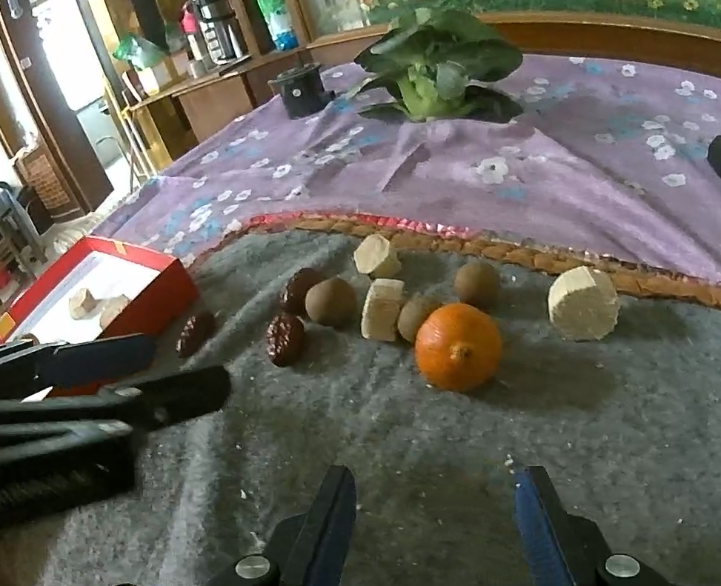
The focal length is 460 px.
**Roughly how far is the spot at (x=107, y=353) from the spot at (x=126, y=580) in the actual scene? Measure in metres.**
~0.102 metres

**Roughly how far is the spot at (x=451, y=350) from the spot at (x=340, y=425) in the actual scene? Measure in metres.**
~0.059 metres

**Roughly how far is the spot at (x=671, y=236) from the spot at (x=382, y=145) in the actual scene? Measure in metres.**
~0.272 metres

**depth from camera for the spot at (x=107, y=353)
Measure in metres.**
0.188 metres, roughly.

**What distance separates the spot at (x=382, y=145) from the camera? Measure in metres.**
I'd estimate 0.411 metres.

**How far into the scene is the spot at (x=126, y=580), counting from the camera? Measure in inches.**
Around 6.1 inches.

